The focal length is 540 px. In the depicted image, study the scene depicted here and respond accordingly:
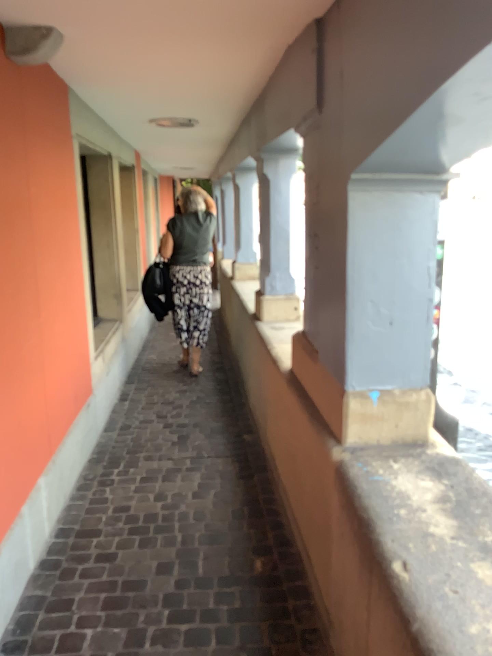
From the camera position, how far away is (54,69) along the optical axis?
259 centimetres

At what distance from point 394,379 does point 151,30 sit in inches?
63.9

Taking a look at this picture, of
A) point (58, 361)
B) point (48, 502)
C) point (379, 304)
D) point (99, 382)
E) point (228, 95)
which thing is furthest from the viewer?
point (99, 382)

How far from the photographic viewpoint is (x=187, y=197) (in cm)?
452

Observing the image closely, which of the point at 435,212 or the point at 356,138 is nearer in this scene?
the point at 356,138

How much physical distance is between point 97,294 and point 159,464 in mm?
1841

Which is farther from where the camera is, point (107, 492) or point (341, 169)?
point (107, 492)

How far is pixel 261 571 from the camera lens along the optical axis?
7.21 ft

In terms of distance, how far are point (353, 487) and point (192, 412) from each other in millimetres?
2494

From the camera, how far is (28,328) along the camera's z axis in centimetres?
225

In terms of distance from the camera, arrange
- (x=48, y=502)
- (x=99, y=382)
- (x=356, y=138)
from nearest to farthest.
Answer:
(x=356, y=138), (x=48, y=502), (x=99, y=382)

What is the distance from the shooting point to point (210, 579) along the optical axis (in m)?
2.14

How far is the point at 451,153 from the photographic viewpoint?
137cm

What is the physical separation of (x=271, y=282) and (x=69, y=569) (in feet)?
7.40

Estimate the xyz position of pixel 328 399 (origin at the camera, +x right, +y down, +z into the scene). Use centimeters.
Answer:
(29, 28, 191)

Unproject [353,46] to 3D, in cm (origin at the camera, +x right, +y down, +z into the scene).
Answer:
(29, -74, 147)

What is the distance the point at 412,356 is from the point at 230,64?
5.52 ft

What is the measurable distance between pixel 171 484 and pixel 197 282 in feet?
7.04

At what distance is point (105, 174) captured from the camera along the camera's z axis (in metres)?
4.51

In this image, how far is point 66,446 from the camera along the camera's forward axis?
2746 millimetres

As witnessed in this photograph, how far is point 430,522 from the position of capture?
1.36m

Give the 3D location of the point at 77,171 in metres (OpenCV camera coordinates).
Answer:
(-1.00, -0.88, 3.21)

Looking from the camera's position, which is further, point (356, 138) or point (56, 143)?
point (56, 143)
